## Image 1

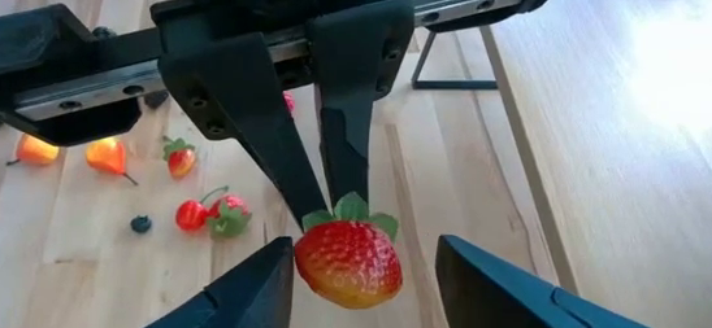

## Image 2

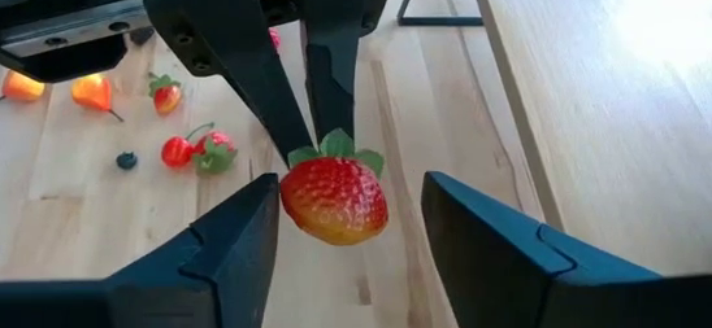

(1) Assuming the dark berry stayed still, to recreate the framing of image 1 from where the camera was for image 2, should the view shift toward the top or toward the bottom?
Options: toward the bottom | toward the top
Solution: toward the top
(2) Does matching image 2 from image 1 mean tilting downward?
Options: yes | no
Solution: yes
